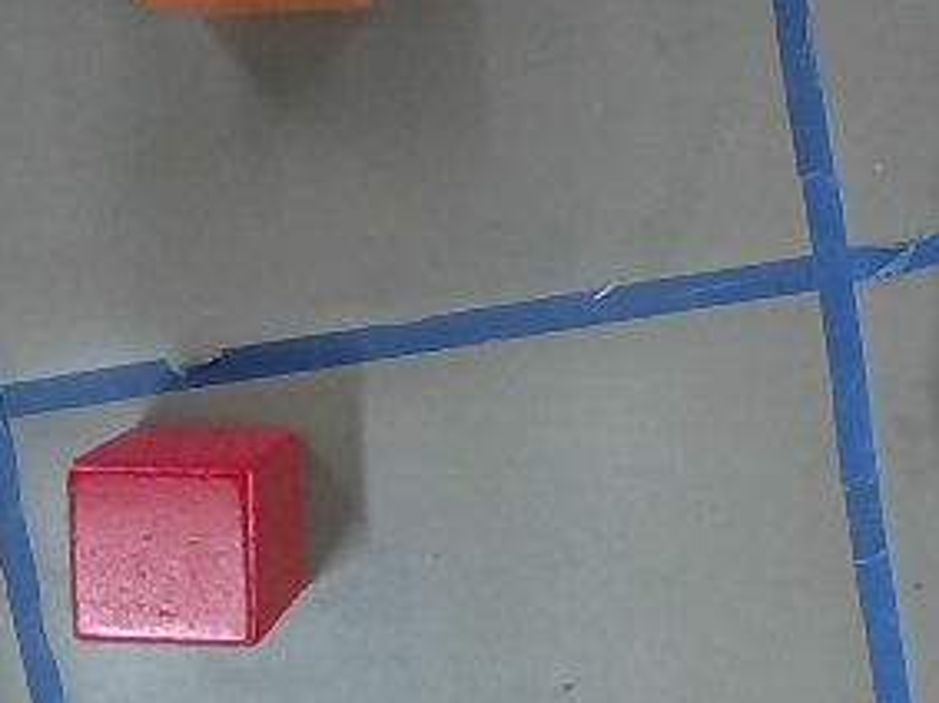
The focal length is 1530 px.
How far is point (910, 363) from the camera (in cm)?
41.9
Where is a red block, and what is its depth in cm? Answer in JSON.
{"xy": [187, 512], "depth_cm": 37.9}
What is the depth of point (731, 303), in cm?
41.7
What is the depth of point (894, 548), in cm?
42.8
